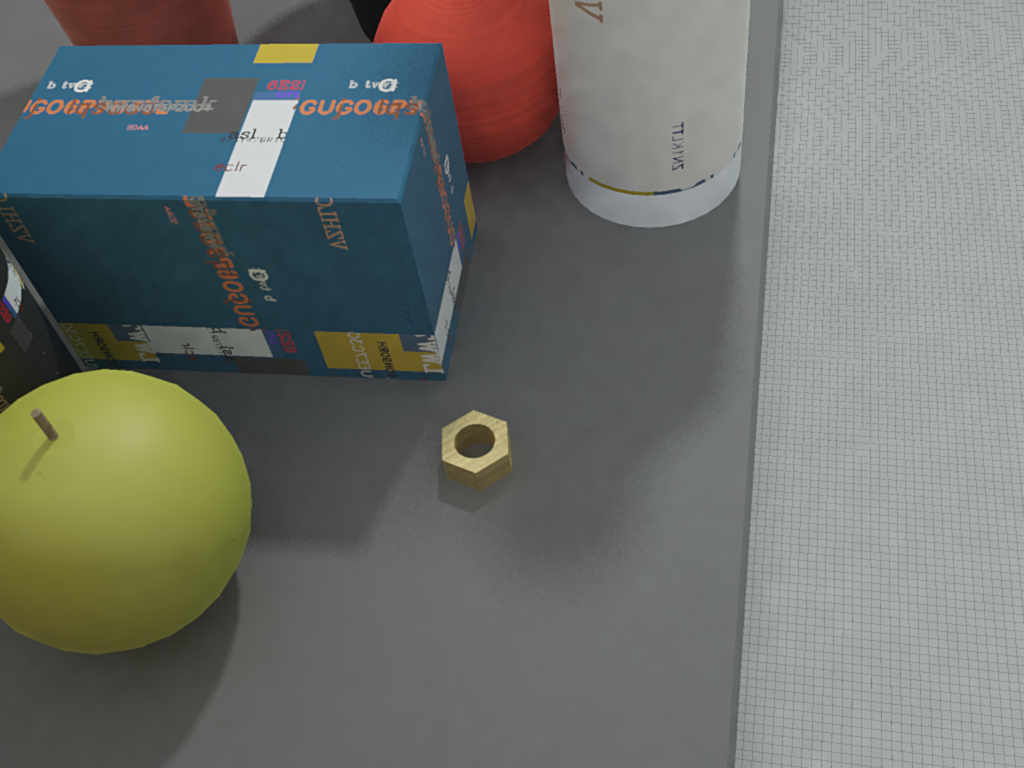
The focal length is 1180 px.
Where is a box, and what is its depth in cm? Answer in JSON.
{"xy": [245, 207], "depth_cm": 31.9}
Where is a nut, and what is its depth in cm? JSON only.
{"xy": [468, 436], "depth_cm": 35.3}
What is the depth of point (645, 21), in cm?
33.6
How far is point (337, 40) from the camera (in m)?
0.485
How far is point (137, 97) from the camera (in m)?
0.347
